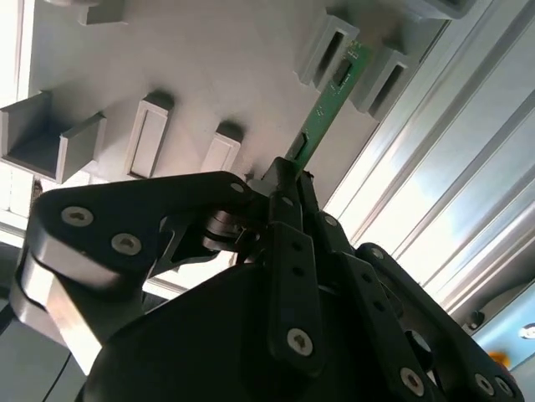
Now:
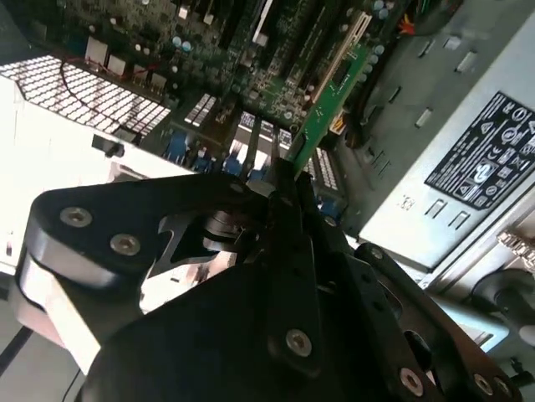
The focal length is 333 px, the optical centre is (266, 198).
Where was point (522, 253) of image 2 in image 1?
out of view
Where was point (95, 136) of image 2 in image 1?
out of view
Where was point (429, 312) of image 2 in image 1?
on the gripper
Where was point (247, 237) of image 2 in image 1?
on the gripper
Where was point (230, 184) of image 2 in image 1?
on the gripper
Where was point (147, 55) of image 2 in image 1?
out of view
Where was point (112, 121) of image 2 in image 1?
out of view
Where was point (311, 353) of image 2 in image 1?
on the gripper
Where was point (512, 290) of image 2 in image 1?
out of view
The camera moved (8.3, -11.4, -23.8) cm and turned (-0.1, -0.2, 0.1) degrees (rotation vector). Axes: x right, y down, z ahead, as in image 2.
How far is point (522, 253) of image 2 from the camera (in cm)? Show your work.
Match in image 1: out of view, so can't triangulate
Depth ~ 41.4 cm
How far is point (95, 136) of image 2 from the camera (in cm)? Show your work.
Match in image 1: out of view, so can't triangulate
Depth ~ 19.7 cm
